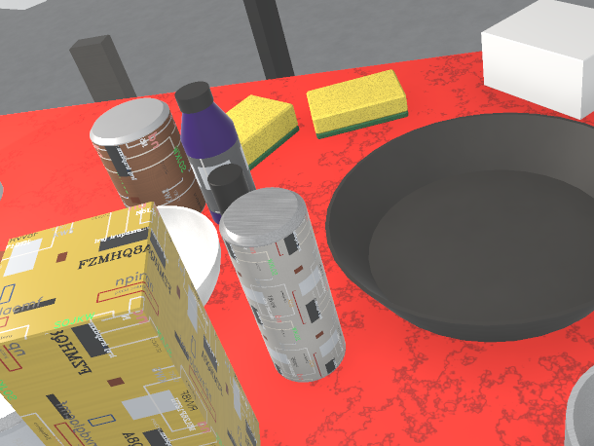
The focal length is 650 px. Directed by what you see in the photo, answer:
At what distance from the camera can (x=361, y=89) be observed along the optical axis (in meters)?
0.69

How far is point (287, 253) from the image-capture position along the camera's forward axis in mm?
371

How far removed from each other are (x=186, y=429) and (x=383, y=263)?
0.814 ft

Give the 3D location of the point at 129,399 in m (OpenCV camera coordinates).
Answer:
(-0.074, 0.078, 0.286)

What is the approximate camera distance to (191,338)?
1.033ft

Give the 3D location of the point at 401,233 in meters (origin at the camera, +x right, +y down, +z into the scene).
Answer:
(0.086, 0.008, 0.533)

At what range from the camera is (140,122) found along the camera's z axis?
561 mm

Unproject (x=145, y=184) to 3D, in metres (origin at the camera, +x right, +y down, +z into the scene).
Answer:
(-0.134, -0.034, 0.575)

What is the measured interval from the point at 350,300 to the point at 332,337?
0.07 m

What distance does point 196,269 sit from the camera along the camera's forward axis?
21.63 inches

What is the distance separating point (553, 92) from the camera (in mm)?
611

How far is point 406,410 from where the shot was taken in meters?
0.41

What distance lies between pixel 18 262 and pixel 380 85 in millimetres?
473

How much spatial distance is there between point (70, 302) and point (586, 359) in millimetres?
314

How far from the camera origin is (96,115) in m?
0.86

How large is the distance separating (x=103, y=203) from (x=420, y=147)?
336mm

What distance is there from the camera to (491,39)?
2.113 ft
